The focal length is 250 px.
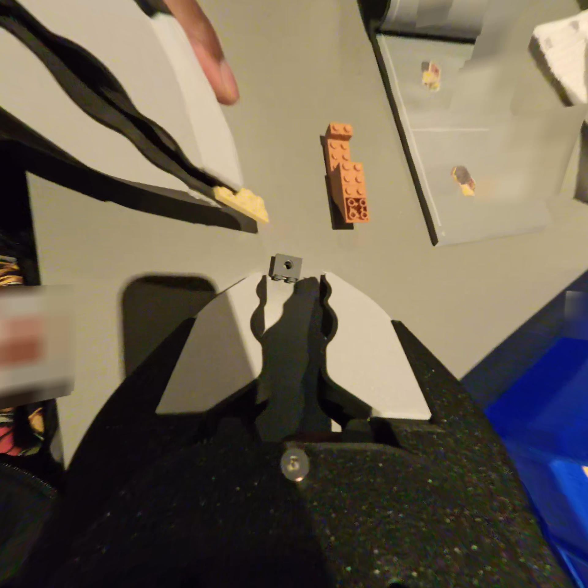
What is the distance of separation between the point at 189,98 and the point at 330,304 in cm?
8.9

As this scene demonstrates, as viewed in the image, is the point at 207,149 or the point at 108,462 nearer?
the point at 108,462

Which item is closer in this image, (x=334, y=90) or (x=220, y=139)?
(x=220, y=139)

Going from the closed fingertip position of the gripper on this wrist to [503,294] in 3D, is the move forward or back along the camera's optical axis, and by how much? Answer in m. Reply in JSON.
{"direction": "forward", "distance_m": 0.050}

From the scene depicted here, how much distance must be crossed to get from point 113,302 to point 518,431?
0.234 m

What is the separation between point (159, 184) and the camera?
104 millimetres

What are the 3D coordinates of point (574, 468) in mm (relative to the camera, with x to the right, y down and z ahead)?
(130, 81, 114)

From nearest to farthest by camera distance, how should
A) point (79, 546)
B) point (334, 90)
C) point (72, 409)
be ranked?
point (79, 546)
point (72, 409)
point (334, 90)

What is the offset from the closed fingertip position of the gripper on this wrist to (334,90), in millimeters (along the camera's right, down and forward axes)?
(31, -146, 44)

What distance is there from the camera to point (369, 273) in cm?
16.8

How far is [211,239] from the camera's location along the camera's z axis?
14.7 cm

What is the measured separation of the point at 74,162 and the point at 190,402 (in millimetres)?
106

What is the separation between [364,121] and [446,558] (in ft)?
0.765

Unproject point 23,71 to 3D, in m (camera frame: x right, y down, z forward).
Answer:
(-0.087, -0.072, 0.079)

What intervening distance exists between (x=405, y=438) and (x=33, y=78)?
154 mm

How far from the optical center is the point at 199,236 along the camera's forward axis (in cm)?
14.6

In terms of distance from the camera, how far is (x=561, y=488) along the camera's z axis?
0.116 m

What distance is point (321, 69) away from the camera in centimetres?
18.9

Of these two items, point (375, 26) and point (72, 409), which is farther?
point (375, 26)

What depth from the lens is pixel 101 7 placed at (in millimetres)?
69

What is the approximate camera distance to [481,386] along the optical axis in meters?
0.174

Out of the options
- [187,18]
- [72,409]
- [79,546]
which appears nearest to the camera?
[79,546]

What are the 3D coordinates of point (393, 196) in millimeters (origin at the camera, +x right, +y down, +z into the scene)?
(74, -73, 184)

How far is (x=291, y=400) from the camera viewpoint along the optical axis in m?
0.142

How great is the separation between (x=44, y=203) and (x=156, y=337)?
0.298 feet

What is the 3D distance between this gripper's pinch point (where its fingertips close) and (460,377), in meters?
0.137

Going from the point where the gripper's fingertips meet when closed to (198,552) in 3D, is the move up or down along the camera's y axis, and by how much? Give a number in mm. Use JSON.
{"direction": "down", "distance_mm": 50}
